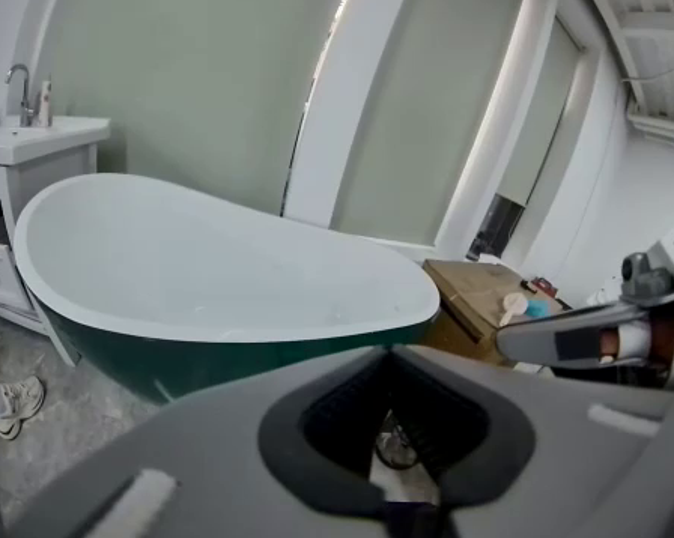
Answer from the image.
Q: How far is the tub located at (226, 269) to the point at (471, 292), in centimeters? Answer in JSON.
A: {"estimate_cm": 98.4}
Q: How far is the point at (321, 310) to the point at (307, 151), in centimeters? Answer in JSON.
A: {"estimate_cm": 70.0}
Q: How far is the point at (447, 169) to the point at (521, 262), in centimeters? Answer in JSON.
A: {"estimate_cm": 117.6}
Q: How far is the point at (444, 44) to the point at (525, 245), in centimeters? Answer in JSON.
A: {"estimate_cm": 166.5}
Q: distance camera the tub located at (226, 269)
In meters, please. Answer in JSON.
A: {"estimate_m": 0.883}
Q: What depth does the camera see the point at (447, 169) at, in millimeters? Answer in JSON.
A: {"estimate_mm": 1129}
